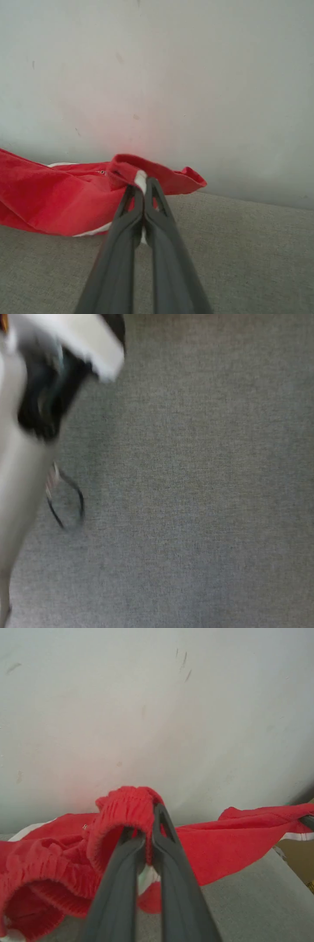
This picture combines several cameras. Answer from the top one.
Can you tell how far point x=18, y=98 is from the camera?
A: 20.3 cm B: 35.7 cm
Answer: B
What depth does the camera see the table @ x=258, y=262 at?
A: 8.1 cm B: 34.8 cm C: 21.5 cm D: 13.2 cm
Answer: C
Depth to point x=276, y=137, please.
A: 27.9 cm B: 44.5 cm
Answer: A
What's the z-distance of point x=190, y=54 from the camera?
A: 23.1 cm B: 44.6 cm
Answer: A
